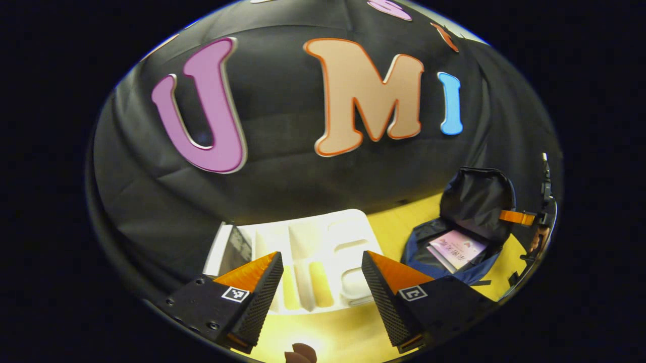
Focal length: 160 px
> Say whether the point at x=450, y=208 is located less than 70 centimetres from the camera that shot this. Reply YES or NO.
YES
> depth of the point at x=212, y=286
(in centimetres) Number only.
6
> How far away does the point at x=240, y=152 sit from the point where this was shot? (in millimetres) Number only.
231
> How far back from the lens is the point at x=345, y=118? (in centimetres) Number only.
29
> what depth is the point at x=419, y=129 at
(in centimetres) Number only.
39
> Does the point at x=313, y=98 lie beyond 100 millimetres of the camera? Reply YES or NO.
YES
